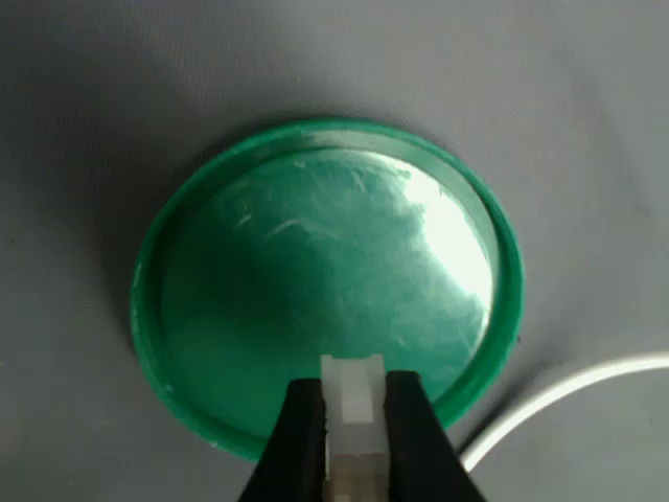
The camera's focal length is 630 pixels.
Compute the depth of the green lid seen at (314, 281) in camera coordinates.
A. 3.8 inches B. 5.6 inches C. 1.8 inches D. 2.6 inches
B.
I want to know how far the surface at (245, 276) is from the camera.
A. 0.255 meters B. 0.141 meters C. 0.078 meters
B.
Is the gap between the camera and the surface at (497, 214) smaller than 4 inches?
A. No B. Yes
A.
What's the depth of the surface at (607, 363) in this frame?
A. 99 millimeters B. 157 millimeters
B.
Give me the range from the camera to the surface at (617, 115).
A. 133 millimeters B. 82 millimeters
A.
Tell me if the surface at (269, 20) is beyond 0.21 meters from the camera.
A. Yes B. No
B.
